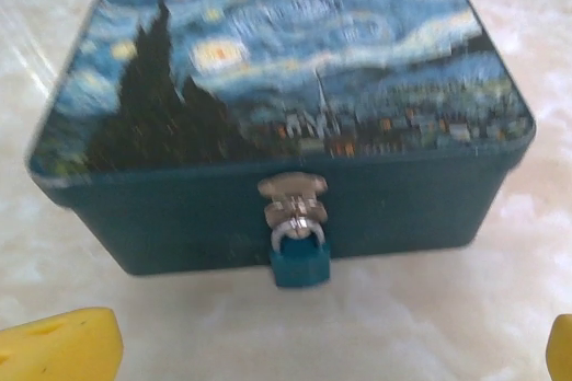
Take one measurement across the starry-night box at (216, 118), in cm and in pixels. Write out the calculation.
Actual span ≈ 17.3 cm
Endpoints: (37, 133), (522, 95)
Apparent span = √((522 − 37)² + (133 − 95)²) = 486 px
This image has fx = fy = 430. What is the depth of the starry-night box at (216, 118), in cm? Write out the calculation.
Distance from the camera = focal length × actual span ÷ apparent span = 430 × 17.3 ÷ 486 = 15.3 cm
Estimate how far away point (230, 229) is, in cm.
16.8
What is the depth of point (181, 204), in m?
0.152
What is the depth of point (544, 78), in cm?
27.9
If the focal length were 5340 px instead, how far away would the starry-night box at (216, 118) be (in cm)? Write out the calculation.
Distance from the camera = focal length × actual span ÷ apparent span = 5340 × 17.3 ÷ 486 = 190.1 cm
